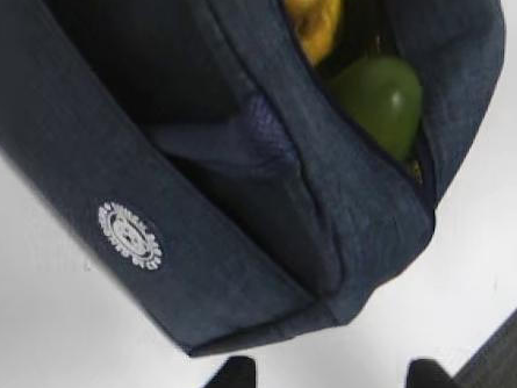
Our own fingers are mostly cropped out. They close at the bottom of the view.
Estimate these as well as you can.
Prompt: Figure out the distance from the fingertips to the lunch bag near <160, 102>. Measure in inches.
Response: 4.4

